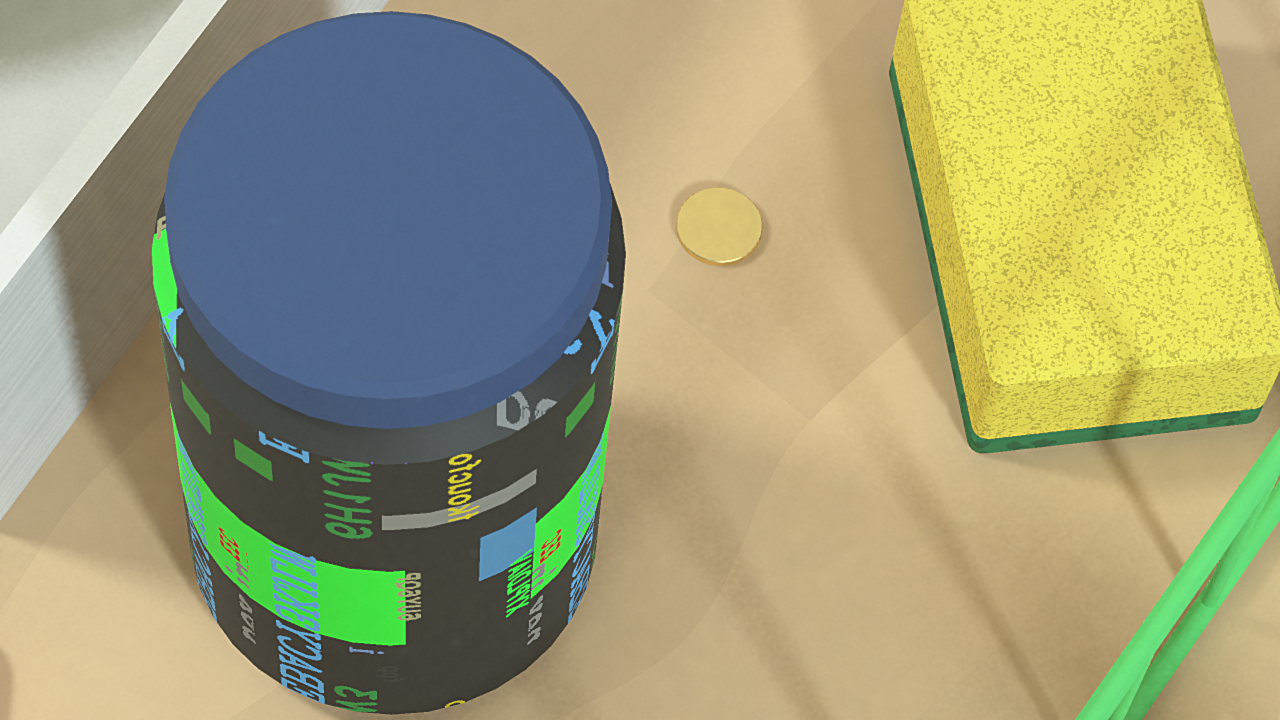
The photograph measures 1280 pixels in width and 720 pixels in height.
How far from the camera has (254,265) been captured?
59.6cm

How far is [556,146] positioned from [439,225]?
0.083 ft

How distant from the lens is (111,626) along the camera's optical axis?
714 mm

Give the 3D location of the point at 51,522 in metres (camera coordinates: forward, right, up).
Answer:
(0.724, -0.119, -0.033)

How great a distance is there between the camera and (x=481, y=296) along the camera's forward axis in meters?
0.59

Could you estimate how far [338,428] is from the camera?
1.971 ft

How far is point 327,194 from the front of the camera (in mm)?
603

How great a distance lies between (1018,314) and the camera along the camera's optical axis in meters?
0.72

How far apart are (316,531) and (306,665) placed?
0.07 m

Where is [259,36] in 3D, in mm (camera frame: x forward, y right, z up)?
(722, -76, 65)

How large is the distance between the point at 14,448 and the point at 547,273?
159mm

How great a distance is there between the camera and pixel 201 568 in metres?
0.70

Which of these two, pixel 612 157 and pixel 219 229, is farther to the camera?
pixel 612 157

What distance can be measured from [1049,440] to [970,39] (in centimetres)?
8.5

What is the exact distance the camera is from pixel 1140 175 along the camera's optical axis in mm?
735

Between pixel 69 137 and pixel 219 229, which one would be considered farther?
pixel 69 137

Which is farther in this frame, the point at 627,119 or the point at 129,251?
the point at 627,119
